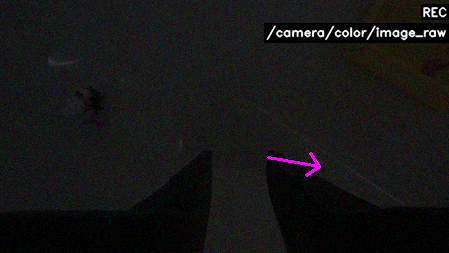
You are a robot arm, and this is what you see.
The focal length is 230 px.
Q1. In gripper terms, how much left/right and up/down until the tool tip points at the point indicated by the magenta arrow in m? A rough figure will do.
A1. 0.09 m to the right and 0.07 m down, roughly.

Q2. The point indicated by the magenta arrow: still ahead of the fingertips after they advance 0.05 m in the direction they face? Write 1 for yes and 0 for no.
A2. 1

